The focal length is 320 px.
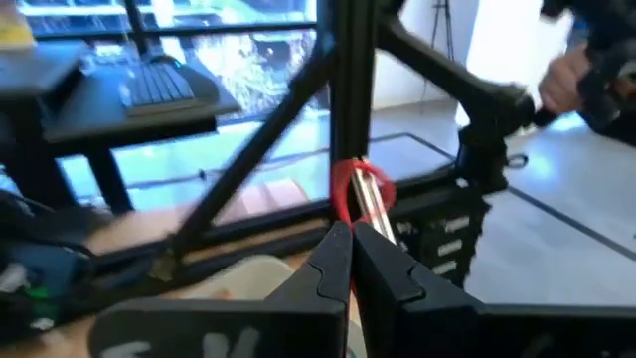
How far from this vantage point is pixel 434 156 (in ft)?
7.24

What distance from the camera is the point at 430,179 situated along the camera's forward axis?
0.47 meters

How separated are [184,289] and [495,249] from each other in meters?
1.49

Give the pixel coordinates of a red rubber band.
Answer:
[350,189]

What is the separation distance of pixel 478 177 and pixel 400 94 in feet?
9.12

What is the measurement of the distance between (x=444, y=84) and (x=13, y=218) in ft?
1.59

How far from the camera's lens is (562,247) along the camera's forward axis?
1.47 meters

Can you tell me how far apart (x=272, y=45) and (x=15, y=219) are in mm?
2414

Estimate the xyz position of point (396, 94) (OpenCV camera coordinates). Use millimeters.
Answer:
(714, -834, 3059)

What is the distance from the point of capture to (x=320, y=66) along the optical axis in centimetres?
30.2

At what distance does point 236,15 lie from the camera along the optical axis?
221.7cm

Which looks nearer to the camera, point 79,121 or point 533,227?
point 79,121

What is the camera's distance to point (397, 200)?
0.45 metres

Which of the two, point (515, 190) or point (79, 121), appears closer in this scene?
point (79, 121)

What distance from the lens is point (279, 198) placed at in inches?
18.36

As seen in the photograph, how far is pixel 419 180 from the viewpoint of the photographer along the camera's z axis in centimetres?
47.0

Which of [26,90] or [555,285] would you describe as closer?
[26,90]

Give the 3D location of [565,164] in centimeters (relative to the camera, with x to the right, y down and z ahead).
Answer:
(170.1, -12.6, 221.3)
